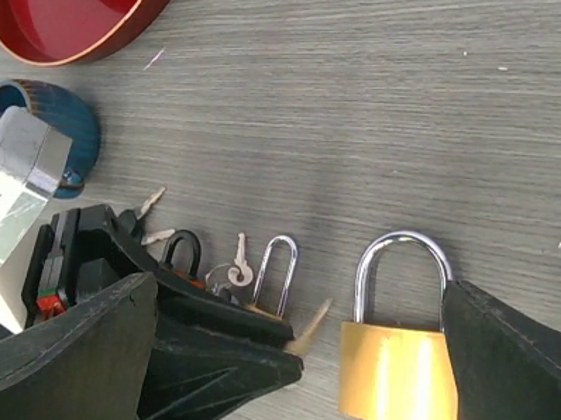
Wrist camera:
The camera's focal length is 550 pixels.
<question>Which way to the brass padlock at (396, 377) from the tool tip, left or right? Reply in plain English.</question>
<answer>Right, I think.</answer>
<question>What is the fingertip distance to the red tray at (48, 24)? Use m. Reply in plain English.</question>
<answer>The fingertips are 0.444 metres from the red tray.</answer>
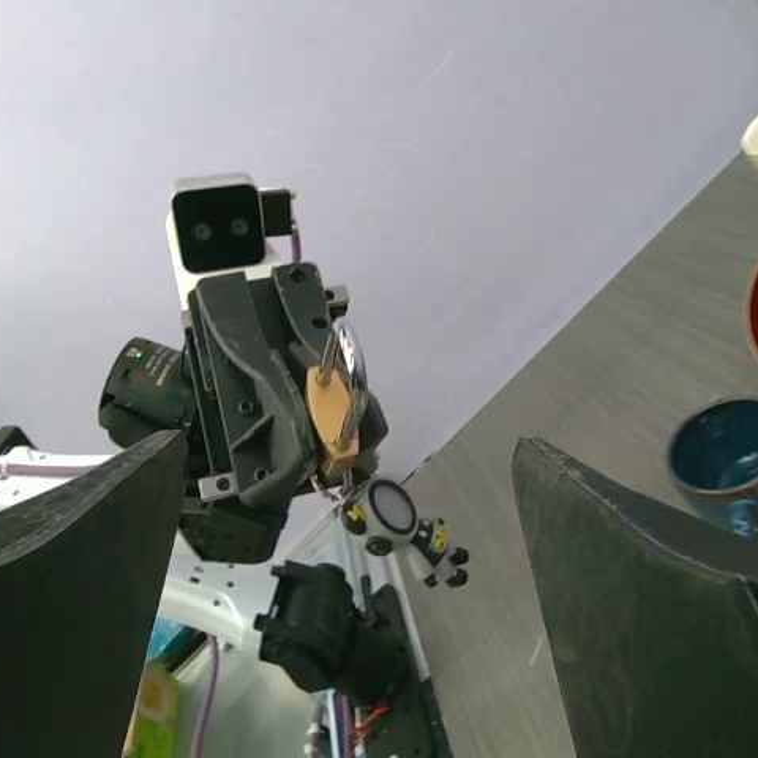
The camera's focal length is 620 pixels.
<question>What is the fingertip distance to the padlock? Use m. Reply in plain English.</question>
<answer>The fingertips are 0.059 metres from the padlock.</answer>
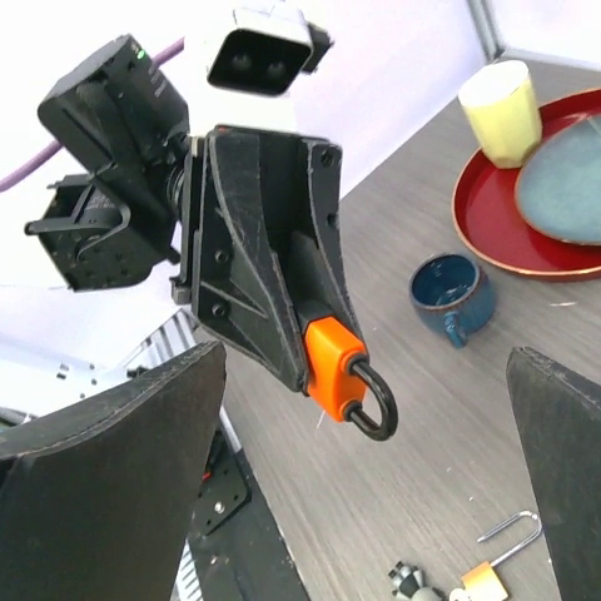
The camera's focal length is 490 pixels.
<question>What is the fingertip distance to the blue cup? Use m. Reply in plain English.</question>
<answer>The fingertips are 0.415 metres from the blue cup.</answer>
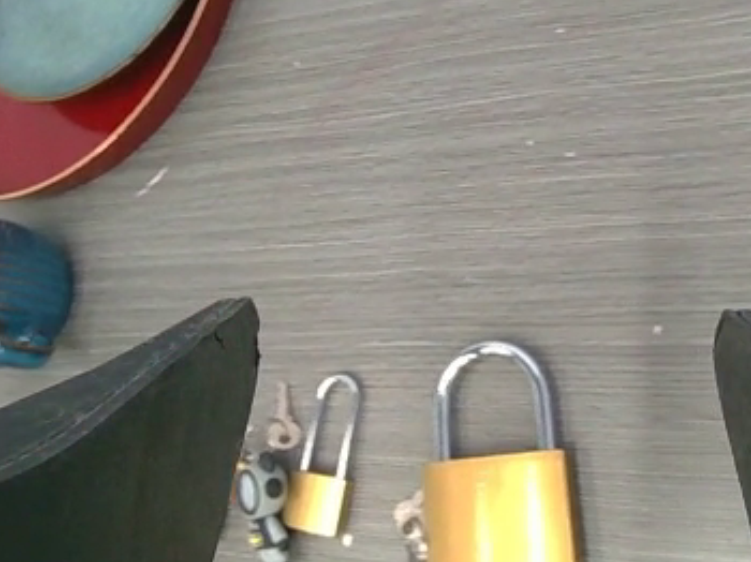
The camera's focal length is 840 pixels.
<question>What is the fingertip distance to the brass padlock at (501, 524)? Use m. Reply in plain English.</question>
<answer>The fingertips are 0.217 metres from the brass padlock at (501, 524).</answer>
